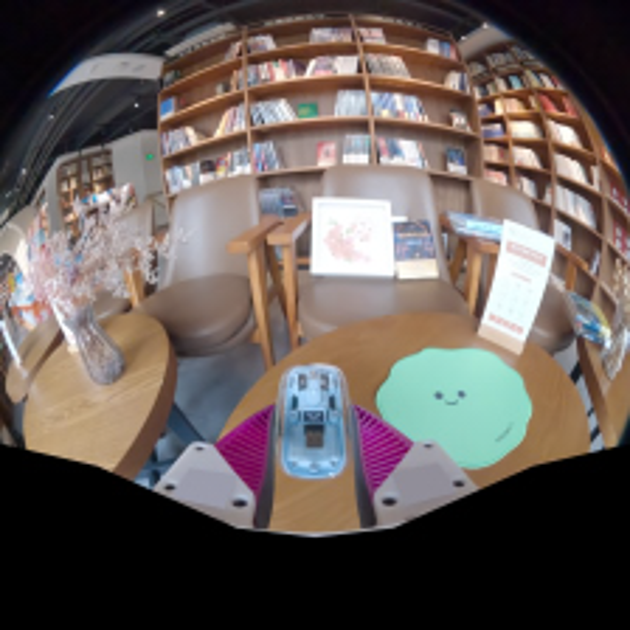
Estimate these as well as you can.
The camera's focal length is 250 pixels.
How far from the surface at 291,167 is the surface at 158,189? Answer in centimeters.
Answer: 470 cm.
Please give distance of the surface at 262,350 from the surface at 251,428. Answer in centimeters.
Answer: 75 cm.
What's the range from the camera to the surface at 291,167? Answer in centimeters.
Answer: 176 cm.
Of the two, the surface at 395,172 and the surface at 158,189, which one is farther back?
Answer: The surface at 158,189.
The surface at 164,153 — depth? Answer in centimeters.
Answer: 146 cm.
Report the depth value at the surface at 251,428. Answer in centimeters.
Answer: 12 cm.
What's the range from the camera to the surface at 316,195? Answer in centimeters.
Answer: 189 cm.
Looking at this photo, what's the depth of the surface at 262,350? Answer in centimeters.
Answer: 85 cm.
